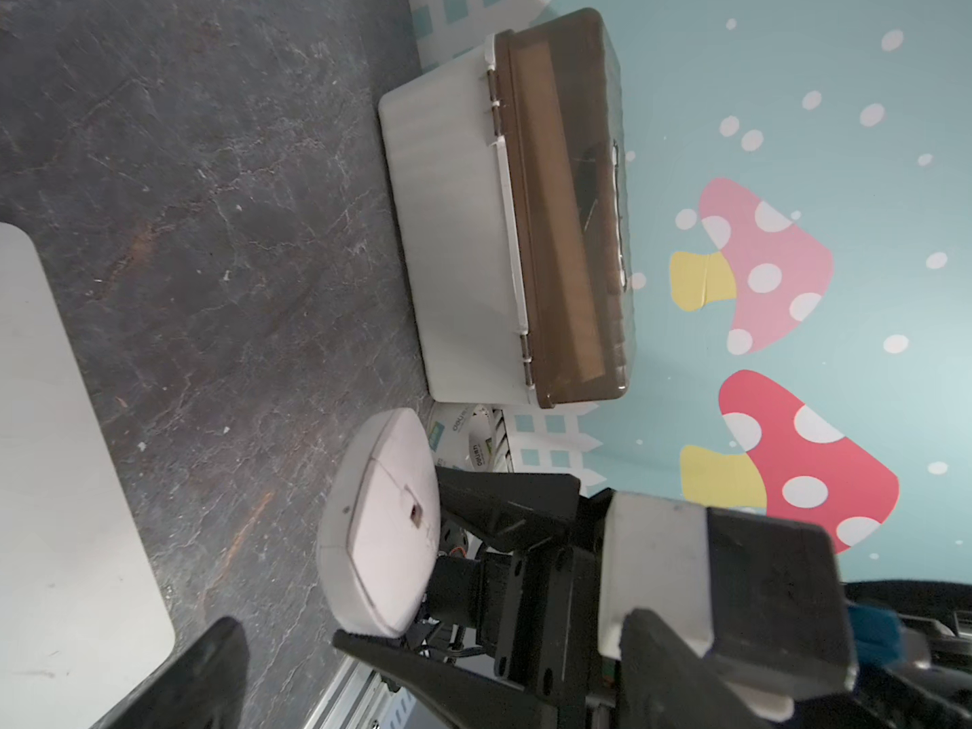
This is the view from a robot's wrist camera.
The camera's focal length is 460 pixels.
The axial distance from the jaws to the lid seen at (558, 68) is 0.40 metres.
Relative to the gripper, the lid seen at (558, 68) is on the right.
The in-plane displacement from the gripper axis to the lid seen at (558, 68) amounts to 0.11 metres to the right and 0.14 metres up.
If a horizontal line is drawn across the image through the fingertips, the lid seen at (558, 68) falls above it.
